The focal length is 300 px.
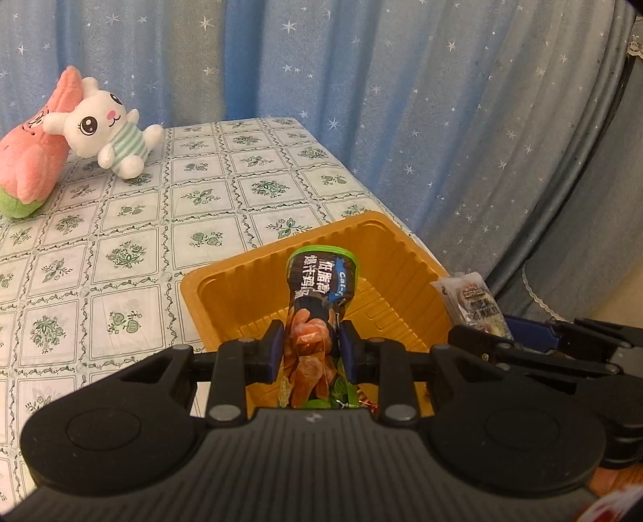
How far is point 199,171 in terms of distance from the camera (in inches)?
16.64

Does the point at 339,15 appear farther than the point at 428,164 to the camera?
No

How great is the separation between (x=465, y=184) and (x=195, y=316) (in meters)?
1.01

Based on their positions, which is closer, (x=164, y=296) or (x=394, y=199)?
(x=164, y=296)

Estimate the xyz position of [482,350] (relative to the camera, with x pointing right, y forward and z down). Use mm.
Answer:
(94, 142, 53)

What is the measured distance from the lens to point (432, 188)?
79.8cm

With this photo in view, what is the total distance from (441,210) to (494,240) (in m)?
0.26

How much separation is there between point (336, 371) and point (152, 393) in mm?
87

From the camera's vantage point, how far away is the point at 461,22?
47.1cm

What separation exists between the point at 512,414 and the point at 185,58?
2.185 feet

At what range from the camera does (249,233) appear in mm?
344

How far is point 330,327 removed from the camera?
141 mm

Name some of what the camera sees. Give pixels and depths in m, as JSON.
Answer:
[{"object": "green flower cloth", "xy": [133, 237], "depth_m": 0.312}, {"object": "dark snack packet", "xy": [317, 317], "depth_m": 0.144}, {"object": "orange tray", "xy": [249, 281], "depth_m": 0.244}]

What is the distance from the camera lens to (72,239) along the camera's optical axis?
0.29 meters

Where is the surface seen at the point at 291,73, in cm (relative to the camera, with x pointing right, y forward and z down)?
(-5.0, 58.8, -40.6)

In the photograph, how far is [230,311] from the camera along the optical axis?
0.25m

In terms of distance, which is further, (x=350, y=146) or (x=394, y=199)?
(x=394, y=199)

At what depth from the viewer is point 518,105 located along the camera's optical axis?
2.280 ft
